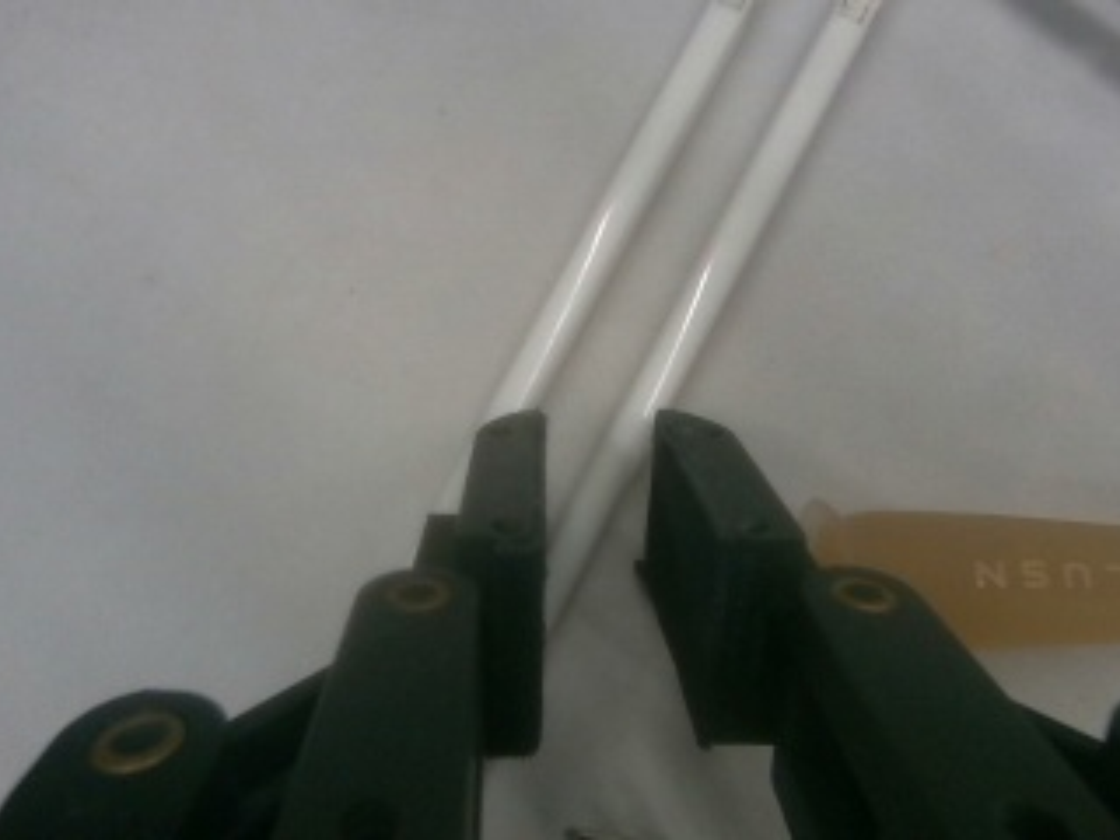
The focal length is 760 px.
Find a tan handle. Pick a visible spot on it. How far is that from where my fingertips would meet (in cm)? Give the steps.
Where the fingertips would meet: pixel (591, 465), depth ≈ 11.2 cm
Tan handle: pixel (1055, 579), depth ≈ 9.1 cm
Forward = object depth - fingertip depth = 9.1 - 11.2 = -2.1 cm
Right of the fingertips ≈ 5.5 cm
Down from the fingertips ≈ 1.3 cm
Straight-line distance = √(forward² + right² + down²) = √((-2.1)² + 5.5² + 1.3²) = 6.0 cm
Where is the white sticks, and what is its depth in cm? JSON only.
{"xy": [586, 260], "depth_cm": 12.2}
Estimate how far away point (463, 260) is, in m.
0.124
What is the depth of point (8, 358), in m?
0.126
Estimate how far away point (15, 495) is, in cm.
12.1
